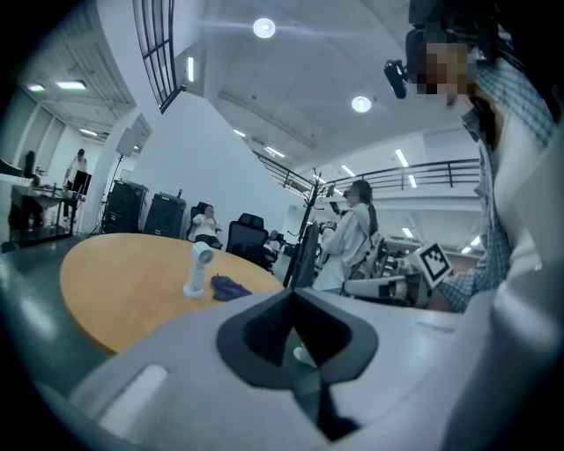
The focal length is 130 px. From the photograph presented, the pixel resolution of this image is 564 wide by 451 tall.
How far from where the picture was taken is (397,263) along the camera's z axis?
0.20 meters

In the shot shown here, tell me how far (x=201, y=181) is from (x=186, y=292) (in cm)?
287.1

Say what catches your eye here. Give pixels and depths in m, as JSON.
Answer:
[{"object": "fan", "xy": [198, 268], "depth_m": 0.346}]

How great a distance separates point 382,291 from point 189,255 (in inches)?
33.60

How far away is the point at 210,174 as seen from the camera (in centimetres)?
258.8

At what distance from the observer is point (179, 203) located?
1.86 meters

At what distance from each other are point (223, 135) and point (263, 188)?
5.353 feet

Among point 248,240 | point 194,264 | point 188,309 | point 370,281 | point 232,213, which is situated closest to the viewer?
point 370,281

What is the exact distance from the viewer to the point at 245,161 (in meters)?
2.98

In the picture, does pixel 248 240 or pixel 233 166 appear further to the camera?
pixel 233 166

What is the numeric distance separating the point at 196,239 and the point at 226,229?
2.717 feet

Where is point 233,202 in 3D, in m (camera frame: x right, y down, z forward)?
(-1.215, -0.516, 2.929)

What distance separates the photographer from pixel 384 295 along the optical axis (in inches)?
6.18

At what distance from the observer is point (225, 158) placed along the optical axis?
272.0 centimetres

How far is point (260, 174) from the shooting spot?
323.9 centimetres

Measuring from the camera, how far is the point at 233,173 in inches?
112.67

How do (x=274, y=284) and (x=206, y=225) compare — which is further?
(x=206, y=225)

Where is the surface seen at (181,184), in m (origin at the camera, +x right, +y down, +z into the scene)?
(-2.149, -0.829, 2.284)
